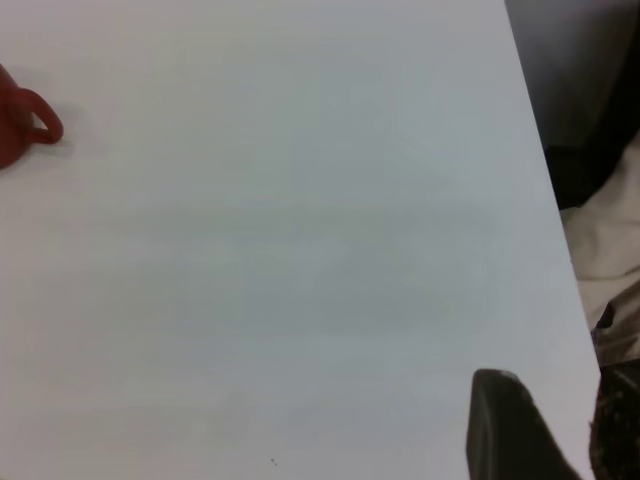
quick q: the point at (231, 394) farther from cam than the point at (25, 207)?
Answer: No
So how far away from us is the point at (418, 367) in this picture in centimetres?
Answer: I'd estimate 47.3 cm.
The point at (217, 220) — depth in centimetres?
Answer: I'd say 53.5 cm.
